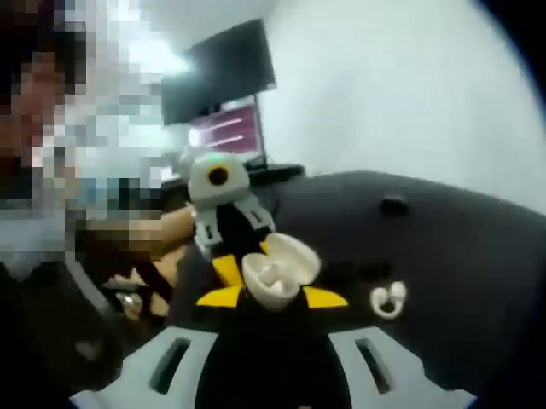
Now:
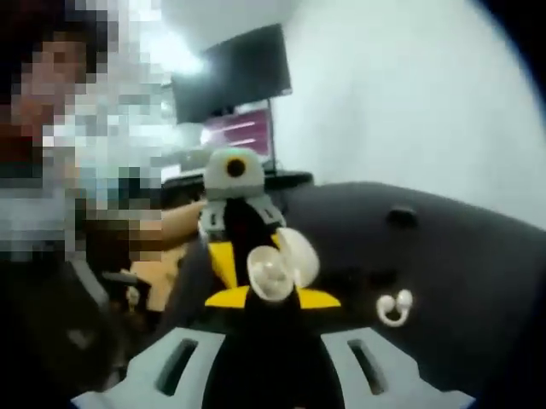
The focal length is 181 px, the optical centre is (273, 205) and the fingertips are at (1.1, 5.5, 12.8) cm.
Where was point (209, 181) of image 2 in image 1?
[193, 191]
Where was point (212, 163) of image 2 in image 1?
[195, 173]
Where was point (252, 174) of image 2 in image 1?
[235, 180]
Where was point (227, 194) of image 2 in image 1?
[212, 202]
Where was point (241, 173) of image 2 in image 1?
[224, 181]
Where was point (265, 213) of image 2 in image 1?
[254, 217]
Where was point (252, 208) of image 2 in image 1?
[241, 212]
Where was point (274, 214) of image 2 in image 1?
[263, 217]
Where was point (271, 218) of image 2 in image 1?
[260, 222]
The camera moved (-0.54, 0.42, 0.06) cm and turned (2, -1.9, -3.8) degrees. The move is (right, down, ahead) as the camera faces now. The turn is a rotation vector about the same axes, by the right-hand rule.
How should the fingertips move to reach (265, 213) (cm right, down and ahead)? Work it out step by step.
Match in image 1: (254, 217)
Lens distortion: small
With the camera's turn undone = (254, 217) rotated by (-2, 1.9, 3.8) degrees = (259, 222)
Disparity in y = 222 - 213 = 9 px, too small to triangulate
Depth ≈ 21.0 cm
Right of the camera = (x - centre x) × depth / focal length = (265 - 273) × 21.0 / 181 = -0.9 cm
Down from the camera = (y - centre y) × depth / focal length = (213 - 205) × 21.0 / 181 = 0.9 cm
From the fingertips = (right, down, depth) - fingertips = (-0.9, 0.9, 21.0) - (1.1, 5.5, 12.8) = (-2.0, -4.6, 8.2) cm
Between the fingers? no
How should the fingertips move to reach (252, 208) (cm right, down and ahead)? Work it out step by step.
Match in image 1: (241, 212)
Lens distortion: small
With the camera's turn undone = (241, 212) rotated by (-2, 1.9, 3.8) degrees = (247, 216)
Disparity in y = 216 - 208 = 8 px, too small to triangulate
Depth ≈ 21.5 cm
Right of the camera = (x - centre x) × depth / focal length = (252 - 273) × 21.5 / 181 = -2.5 cm
Down from the camera = (y - centre y) × depth / focal length = (208 - 205) × 21.5 / 181 = 0.4 cm
From the fingertips = (right, down, depth) - fingertips = (-2.5, 0.4, 21.5) - (1.1, 5.5, 12.8) = (-3.6, -5.1, 8.7) cm
Between the fingers? no
